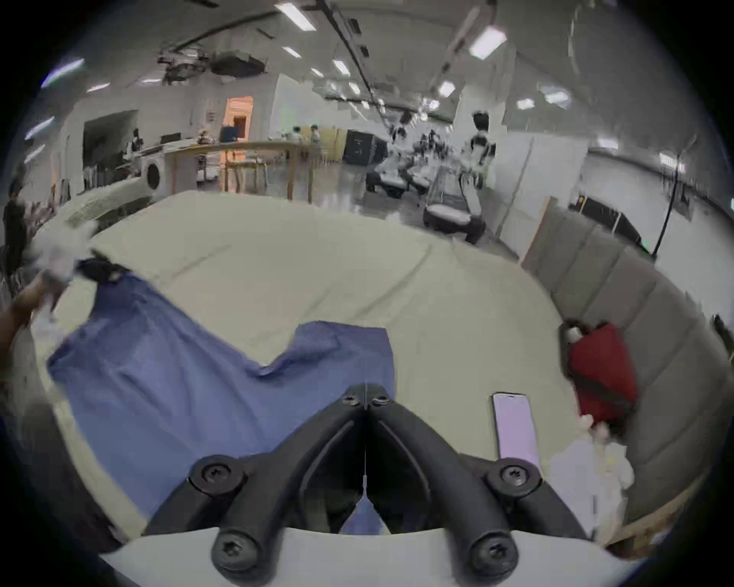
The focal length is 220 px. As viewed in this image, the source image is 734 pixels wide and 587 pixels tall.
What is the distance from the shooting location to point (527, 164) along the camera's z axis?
6.751 ft

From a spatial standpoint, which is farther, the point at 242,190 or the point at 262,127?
the point at 262,127

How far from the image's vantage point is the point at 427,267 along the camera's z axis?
62.2 centimetres

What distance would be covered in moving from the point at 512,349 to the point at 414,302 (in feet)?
0.810

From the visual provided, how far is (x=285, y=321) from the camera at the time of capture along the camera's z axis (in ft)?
1.162

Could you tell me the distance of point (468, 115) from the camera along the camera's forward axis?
12.327 feet

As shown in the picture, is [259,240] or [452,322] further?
[259,240]

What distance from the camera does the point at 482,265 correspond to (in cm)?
74.0

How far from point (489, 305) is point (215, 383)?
2.001 ft

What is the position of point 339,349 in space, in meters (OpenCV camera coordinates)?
(-0.042, 0.085, 0.324)

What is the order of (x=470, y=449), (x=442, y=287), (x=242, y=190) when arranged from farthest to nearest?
(x=242, y=190), (x=442, y=287), (x=470, y=449)

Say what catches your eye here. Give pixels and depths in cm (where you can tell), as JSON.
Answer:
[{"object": "phone", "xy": [514, 428], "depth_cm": 24.4}, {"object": "red bag", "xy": [600, 373]}, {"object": "shirt", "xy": [159, 389]}]

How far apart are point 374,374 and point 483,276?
545mm

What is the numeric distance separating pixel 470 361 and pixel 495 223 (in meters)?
3.285

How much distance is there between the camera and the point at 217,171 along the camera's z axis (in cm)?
304.1

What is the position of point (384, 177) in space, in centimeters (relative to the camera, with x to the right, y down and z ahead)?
(28.3, -190.5, 322.2)

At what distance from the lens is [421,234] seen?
86.1cm

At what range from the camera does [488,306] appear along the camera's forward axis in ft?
1.697
